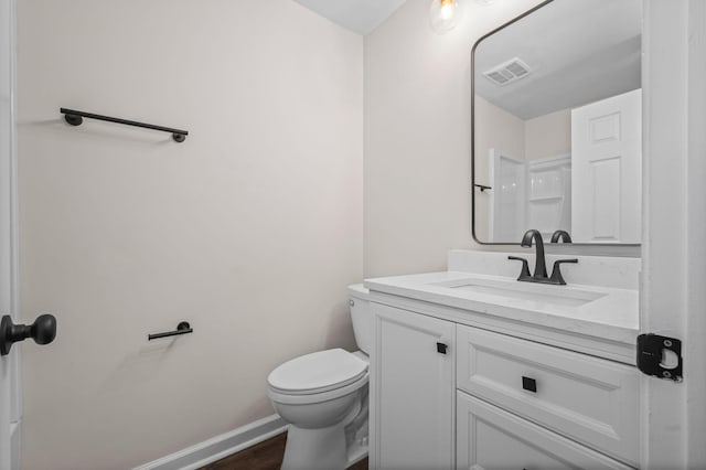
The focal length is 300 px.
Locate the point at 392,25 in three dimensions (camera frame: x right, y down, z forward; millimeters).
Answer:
(236, -1257, 1812)

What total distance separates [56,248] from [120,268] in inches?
8.1

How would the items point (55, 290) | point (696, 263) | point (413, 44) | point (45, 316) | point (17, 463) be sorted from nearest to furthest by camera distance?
point (696, 263), point (45, 316), point (17, 463), point (55, 290), point (413, 44)

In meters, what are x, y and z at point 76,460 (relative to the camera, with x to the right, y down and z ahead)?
(-1.04, 0.85, 1.13)

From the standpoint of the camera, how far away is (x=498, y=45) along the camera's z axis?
4.27 ft

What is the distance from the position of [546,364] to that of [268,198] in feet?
4.57

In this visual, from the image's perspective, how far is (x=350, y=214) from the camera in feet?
6.44

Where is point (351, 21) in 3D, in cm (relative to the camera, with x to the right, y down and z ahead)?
(-1, -133, 188)

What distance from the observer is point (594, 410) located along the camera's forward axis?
60cm

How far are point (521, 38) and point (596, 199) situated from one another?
73 cm

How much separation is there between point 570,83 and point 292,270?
4.93 feet

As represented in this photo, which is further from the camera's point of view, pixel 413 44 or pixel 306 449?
pixel 413 44

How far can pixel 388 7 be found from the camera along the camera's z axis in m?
1.76

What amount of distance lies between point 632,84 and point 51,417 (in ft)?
7.54

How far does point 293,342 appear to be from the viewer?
1.70 m

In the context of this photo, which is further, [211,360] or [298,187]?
[298,187]

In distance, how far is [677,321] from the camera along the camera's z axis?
0.44 meters

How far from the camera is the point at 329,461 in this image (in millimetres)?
1314

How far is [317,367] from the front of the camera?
4.64 feet

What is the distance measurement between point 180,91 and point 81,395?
4.29 feet

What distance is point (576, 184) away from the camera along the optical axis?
1081 mm

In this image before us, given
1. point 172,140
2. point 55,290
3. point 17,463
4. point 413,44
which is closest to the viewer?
point 17,463

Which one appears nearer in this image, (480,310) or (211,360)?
(480,310)
